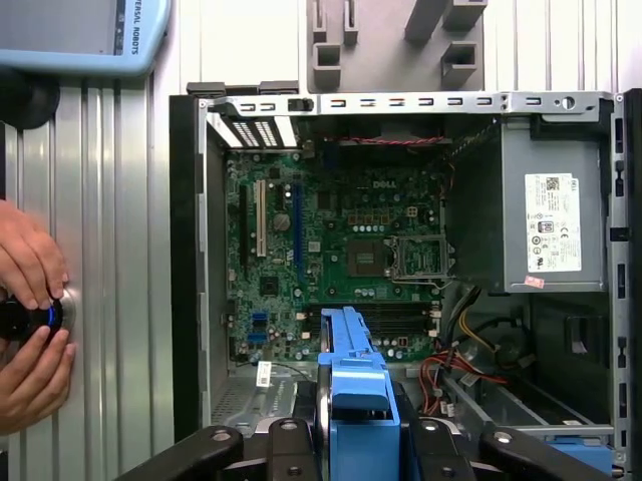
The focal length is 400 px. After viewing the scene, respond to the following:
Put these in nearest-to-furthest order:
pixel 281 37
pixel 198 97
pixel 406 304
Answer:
pixel 198 97
pixel 406 304
pixel 281 37

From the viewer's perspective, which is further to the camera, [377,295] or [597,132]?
[377,295]

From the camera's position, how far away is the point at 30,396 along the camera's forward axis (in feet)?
1.420

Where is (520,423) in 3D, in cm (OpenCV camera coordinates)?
(18.1, 16.2, 35.7)

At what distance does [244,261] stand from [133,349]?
0.178m

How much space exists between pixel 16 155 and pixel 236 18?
0.314m

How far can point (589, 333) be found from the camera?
0.310 m

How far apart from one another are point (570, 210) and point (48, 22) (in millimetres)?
572

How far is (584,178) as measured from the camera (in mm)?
311

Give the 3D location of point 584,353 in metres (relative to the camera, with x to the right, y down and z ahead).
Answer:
(0.210, 0.086, 0.312)

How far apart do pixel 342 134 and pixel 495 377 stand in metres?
0.295

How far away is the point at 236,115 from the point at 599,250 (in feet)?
1.001

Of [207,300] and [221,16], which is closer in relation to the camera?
[207,300]

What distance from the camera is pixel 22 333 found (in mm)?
428

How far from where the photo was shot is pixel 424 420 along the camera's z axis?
0.373 ft

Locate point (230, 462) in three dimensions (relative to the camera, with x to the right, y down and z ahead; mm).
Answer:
(-23, 55, 100)

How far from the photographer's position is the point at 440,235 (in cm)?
43.8

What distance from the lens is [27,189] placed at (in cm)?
47.5

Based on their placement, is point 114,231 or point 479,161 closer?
point 479,161

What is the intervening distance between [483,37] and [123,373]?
1.951 ft

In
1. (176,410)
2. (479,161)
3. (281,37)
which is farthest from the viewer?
(281,37)

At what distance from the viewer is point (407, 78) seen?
46.8 centimetres

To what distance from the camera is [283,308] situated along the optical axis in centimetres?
45.4
